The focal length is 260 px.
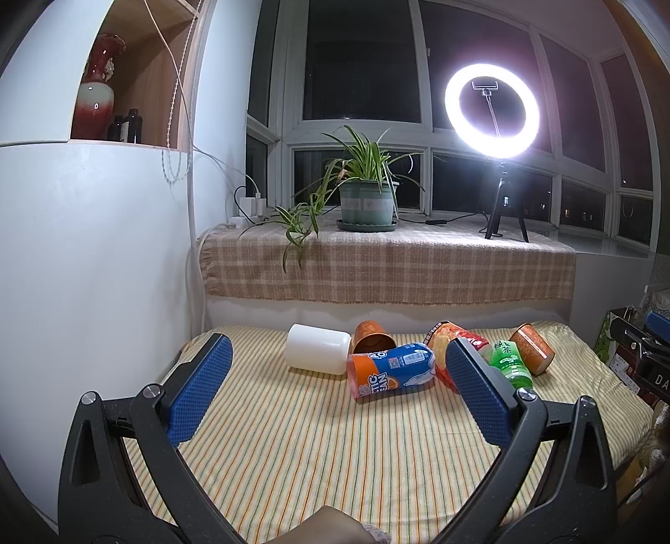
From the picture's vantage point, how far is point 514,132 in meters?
0.461

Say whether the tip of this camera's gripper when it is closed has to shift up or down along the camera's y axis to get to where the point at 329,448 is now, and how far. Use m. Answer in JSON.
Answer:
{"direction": "down", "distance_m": 0.179}

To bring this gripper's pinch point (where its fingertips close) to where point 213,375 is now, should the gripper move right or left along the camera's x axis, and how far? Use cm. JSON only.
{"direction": "left", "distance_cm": 4.9}

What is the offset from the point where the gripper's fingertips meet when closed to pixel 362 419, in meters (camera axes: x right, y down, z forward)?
(0.033, 0.166, 0.160)

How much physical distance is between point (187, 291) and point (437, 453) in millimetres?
541

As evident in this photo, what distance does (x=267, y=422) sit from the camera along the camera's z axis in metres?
0.279

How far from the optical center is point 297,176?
1.197 meters

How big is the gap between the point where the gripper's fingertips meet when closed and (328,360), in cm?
25.8

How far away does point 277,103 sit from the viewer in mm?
1035

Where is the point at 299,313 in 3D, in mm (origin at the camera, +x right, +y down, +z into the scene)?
(-78, 102, 535)

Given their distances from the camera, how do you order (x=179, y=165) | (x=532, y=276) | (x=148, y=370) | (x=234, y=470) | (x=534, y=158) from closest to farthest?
(x=234, y=470)
(x=148, y=370)
(x=179, y=165)
(x=532, y=276)
(x=534, y=158)

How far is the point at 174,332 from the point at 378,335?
15.72 inches

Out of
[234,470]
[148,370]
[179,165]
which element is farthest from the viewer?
[179,165]

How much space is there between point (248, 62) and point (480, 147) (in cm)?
75.5

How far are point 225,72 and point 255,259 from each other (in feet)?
1.735

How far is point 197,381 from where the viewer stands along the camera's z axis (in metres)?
0.076

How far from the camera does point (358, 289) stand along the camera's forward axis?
0.506m

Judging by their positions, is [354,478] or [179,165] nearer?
[354,478]

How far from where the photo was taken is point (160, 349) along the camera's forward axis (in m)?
0.384

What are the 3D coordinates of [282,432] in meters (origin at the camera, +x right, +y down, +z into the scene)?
(-0.068, 0.207, 0.266)

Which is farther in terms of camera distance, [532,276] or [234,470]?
[532,276]

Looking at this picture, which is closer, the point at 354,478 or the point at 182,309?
the point at 354,478

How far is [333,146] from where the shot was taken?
1130 mm

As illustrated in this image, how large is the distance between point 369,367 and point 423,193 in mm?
1035

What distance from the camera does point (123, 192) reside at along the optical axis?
0.288 m

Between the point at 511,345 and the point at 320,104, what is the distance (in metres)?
1.242

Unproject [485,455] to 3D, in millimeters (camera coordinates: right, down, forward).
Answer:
(176, 226, 204)
